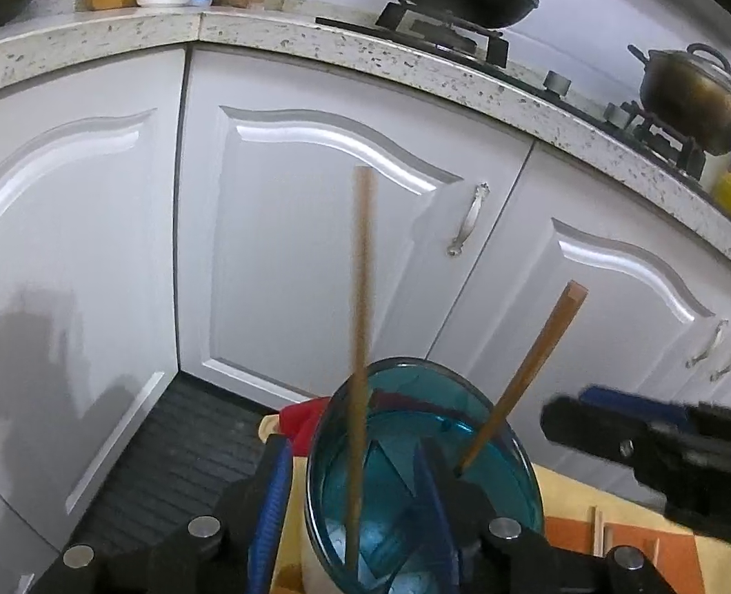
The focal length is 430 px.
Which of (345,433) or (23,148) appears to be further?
(23,148)

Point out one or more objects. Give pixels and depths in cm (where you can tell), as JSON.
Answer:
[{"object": "white cabinets", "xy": [328, 208], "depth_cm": 56.3}, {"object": "blue cup", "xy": [421, 505]}]

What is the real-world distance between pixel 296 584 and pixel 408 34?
30.94 inches

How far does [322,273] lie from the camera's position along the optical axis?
625mm

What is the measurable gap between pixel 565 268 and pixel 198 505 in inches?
28.65

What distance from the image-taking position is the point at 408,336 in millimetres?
657

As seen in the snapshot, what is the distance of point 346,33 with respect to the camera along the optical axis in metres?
0.406

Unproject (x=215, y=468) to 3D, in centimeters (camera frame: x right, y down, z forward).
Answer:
(-29.3, 33.0, 74.0)

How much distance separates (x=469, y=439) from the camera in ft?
0.695

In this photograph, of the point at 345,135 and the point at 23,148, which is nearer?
the point at 23,148

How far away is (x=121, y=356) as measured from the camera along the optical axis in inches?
23.12

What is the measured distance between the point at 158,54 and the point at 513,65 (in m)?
0.782

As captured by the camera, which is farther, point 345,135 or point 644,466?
point 345,135

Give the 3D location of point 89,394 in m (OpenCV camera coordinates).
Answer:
(-0.404, 0.132, 0.516)

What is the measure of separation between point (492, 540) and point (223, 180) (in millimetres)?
590

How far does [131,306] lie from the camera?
1.897 feet

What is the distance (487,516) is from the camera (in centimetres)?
8.1

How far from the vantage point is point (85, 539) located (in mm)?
532
